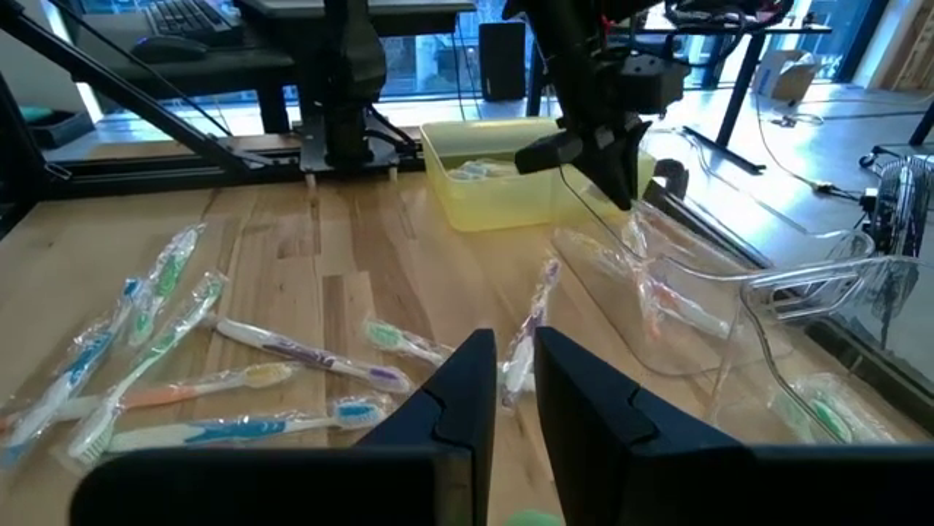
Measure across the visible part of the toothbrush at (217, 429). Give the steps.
True span ≈ 17.1 cm
Endpoints: (111, 441), (384, 412)
Span in the image = √((384 - 111)² + (441 - 412)²) = 275 px
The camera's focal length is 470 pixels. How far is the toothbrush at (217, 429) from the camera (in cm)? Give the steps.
Depth = focal length × true span / span in the image = 470 × 17.1 / 275 = 29.2 cm
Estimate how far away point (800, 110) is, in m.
3.742
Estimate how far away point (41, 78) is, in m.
2.763
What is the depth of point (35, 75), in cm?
275.4
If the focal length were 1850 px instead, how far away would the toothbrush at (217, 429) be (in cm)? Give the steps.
Depth = focal length × true span / span in the image = 1850 × 17.1 / 275 = 115.0 cm
